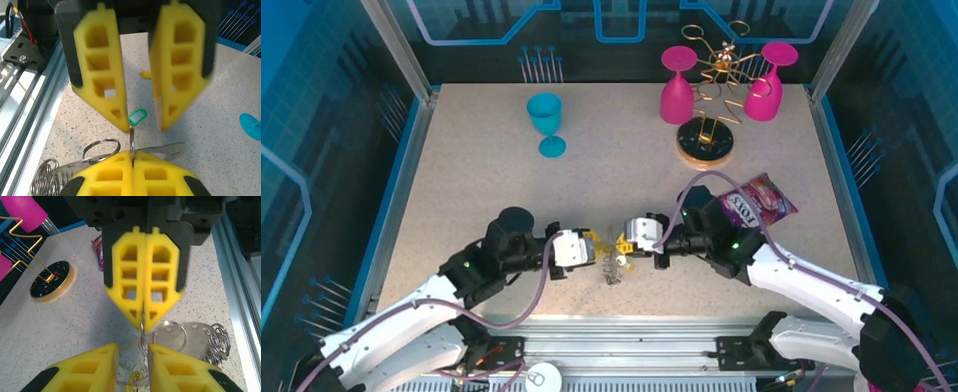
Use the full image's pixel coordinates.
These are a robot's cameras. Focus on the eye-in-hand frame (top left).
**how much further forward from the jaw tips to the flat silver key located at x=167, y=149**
6.2 inches

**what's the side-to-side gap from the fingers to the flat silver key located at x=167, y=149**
Right: 2.6 inches

